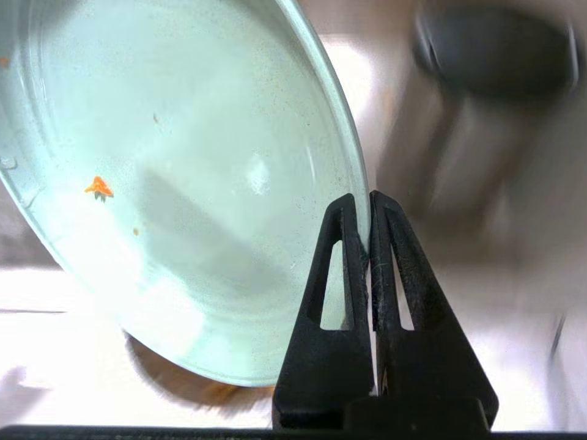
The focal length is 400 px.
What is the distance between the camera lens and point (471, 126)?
1.442ft

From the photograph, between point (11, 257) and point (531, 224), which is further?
point (11, 257)

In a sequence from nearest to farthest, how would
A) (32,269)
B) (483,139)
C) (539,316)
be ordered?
(483,139) < (539,316) < (32,269)

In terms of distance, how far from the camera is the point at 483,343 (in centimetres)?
60.1

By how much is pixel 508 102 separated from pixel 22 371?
2.604 ft

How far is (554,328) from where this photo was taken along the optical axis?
52.8 centimetres

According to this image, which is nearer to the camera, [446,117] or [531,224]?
[446,117]

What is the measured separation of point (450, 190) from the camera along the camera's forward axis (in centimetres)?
54.2

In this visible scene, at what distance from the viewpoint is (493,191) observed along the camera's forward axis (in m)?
0.533

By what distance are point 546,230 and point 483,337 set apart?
19.5cm

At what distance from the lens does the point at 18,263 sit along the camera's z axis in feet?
2.408

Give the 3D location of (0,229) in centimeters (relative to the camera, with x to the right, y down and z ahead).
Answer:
(-53.3, 1.7, 76.9)

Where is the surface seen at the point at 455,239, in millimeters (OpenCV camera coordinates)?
(277, 34, 656)

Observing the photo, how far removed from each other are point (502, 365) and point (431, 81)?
1.450 ft

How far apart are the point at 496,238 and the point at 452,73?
1.135 ft

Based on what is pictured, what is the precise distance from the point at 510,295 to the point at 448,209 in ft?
0.647

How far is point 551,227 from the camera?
531 millimetres

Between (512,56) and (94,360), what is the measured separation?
0.560m

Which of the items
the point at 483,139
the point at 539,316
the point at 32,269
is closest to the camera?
the point at 483,139

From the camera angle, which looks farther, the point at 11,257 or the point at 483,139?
the point at 11,257

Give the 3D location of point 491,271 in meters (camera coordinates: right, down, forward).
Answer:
(0.342, 0.089, 0.653)

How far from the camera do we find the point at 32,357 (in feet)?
2.147

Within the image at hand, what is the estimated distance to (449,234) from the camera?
64.2 centimetres
